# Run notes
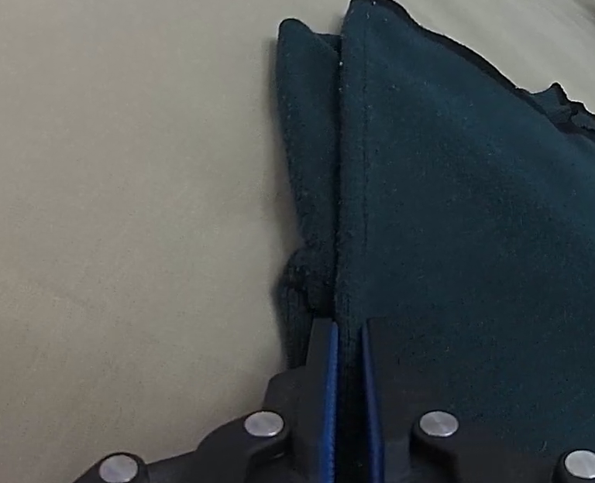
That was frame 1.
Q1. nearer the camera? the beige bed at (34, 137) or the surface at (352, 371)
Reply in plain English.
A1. The surface at (352, 371), I think.

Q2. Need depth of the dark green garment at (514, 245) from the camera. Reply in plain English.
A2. I'd say 17.7 cm.

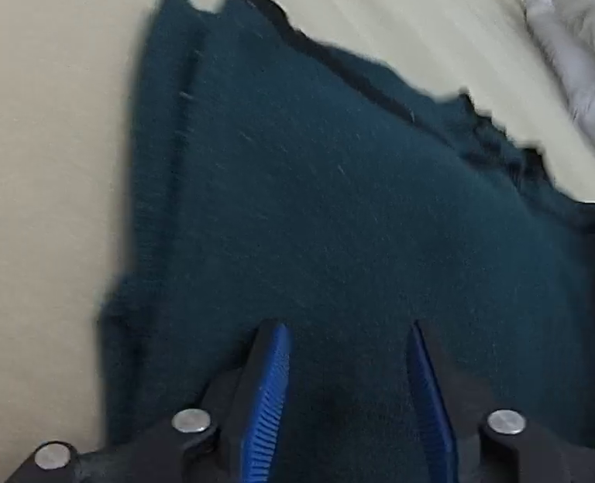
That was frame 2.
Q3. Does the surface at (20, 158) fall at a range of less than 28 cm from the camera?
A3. Yes.

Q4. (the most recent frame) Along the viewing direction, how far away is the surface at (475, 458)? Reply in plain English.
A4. Around 7.1 cm.

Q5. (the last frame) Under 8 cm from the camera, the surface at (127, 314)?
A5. No.

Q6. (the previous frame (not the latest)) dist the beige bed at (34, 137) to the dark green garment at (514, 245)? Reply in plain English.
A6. Estimated: 18.6 cm.

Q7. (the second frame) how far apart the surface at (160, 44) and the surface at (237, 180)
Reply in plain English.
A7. About 6.9 cm, straight-line.

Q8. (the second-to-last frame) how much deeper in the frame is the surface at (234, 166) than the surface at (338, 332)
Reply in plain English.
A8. 5.2 cm behind.

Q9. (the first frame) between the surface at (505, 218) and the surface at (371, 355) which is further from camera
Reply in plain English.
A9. It's the surface at (505, 218).

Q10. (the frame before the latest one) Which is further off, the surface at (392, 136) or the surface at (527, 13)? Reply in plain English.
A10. My answer is the surface at (527, 13).

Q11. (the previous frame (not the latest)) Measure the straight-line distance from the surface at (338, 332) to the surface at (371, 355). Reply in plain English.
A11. About 1.7 cm, straight-line.

